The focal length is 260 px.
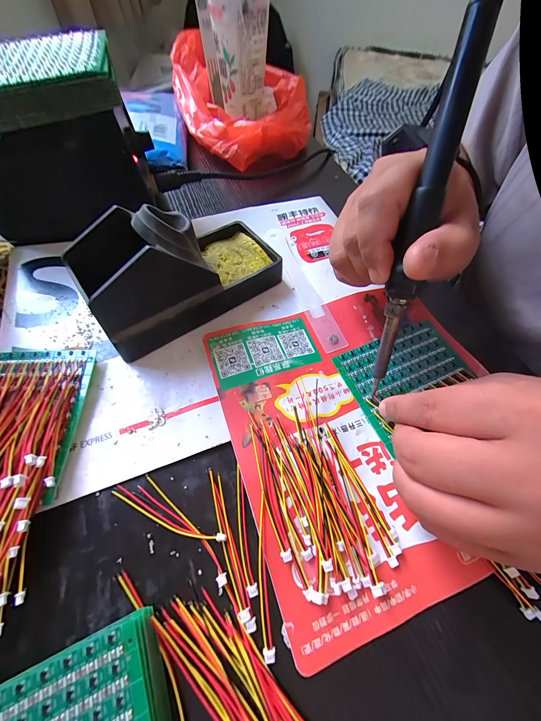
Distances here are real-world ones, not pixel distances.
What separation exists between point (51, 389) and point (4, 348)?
0.060 meters

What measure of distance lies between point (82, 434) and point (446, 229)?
242mm

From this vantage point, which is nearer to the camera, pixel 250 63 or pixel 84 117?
pixel 84 117

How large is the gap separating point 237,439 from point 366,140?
3.213 feet

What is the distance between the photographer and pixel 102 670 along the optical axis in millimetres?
106

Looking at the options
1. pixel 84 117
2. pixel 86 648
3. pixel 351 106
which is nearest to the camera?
pixel 86 648

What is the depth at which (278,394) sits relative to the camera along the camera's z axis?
18.4 cm

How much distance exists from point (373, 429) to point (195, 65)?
1.716 ft

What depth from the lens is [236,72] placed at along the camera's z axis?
1.014ft

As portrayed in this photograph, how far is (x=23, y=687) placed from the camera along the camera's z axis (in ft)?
0.334

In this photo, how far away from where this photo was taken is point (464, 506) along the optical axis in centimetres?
10.8

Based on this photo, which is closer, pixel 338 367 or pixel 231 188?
pixel 338 367

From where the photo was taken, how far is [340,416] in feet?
0.597

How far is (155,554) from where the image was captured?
5.55 inches

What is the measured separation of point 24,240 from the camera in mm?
244

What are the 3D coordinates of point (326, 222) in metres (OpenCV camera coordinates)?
(0.062, -0.152, 0.286)

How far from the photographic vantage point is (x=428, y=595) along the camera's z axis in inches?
5.38

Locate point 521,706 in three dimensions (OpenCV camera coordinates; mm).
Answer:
(117, 161, 120)

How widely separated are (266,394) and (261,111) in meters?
0.415

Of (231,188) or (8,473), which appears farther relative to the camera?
(231,188)

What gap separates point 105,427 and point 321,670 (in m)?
0.175

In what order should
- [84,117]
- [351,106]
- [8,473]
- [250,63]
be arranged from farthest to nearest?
1. [351,106]
2. [250,63]
3. [84,117]
4. [8,473]

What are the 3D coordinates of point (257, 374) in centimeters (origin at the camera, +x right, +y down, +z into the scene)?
(-1.0, 1.1, 19.1)
